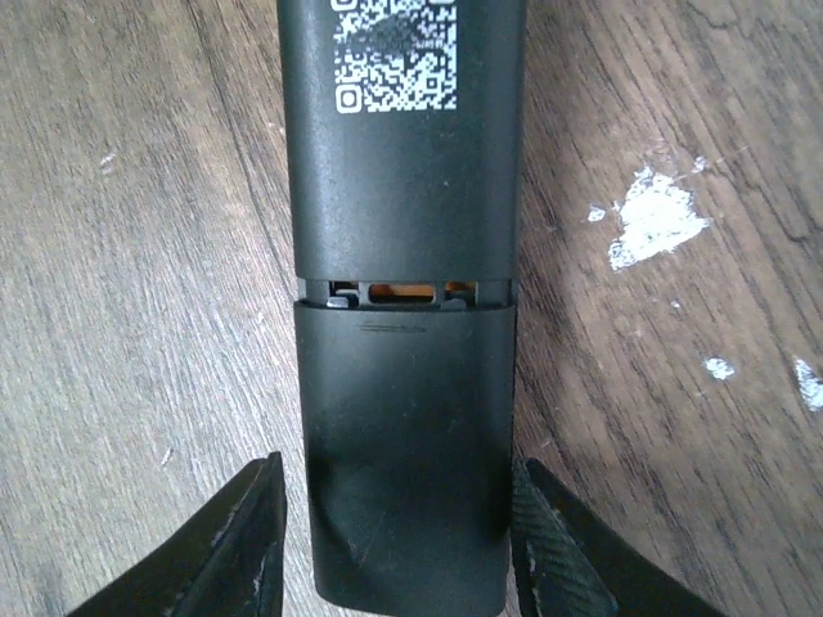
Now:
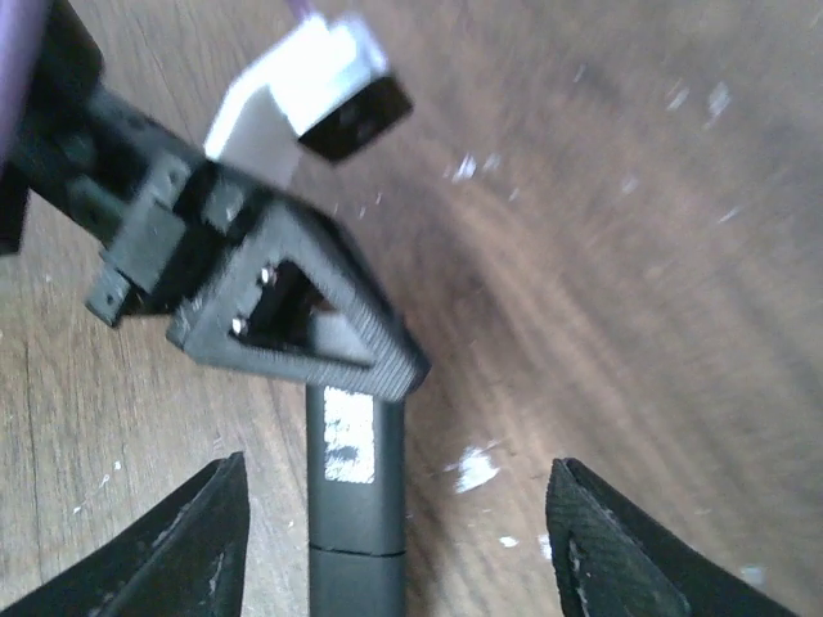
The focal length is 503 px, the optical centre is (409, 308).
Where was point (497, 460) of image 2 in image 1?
[708, 201]
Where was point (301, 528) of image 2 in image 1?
[279, 326]
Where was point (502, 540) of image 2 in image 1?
[705, 365]
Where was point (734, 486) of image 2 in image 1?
out of view
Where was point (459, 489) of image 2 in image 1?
[616, 260]
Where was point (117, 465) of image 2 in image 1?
out of view
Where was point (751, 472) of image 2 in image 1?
out of view
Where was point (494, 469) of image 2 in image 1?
[698, 221]
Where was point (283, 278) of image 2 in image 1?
out of view
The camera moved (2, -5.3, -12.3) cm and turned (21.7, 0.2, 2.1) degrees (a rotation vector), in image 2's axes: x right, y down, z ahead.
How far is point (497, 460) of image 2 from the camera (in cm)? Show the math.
Match in image 1: (708, 201)
Lens distortion: small
Without the rotation = (708, 201) rotated by (-21.7, -0.2, -2.1) degrees = (702, 383)
Shift in x = 702 - 497 = 205 px
Pixels from centre = 702 - 409 = 293 px
Depth = (focal length * move right - pixels from centre * move ahead) / shift = (503 * 2 - 293 * (-12.3)) / 205 = (1006 - (-3603.9)) / 205 = 4609.9 / 205 = 22.5 cm
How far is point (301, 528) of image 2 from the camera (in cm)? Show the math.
Match in image 1: (279, 326)
Lens distortion: small
Without the rotation = (279, 326) rotated by (-21.7, -0.2, -2.1) degrees = (269, 535)
Shift in x = 269 - 301 = -32 px
Pixels from centre = 269 - 409 = -140 px
Depth = (focal length * move right - pixels from centre * move ahead) / shift = (503 * 2 - (-140) * (-12.3)) / (-32) = (1006 - 1722) / (-32) = -716 / (-32) = 22.4 cm
